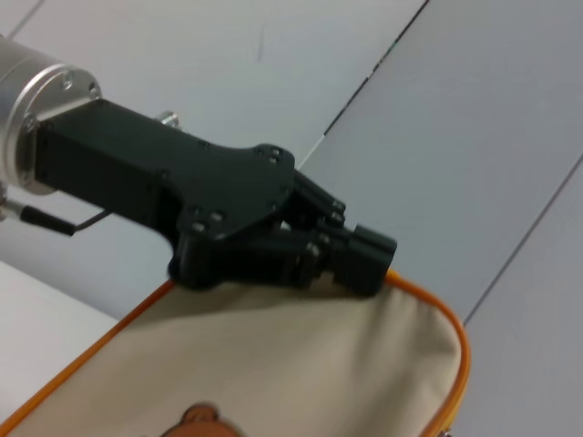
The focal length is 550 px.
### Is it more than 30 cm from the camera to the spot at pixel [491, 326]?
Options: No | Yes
Yes

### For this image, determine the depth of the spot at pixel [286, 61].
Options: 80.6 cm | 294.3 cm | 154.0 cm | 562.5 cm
80.6 cm

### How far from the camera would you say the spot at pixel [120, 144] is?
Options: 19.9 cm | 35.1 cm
19.9 cm

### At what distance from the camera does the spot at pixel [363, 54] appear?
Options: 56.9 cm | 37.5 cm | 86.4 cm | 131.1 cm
86.4 cm

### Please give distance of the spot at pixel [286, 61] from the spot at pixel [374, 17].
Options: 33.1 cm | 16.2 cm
16.2 cm

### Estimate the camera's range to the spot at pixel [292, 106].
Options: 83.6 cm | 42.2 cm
83.6 cm

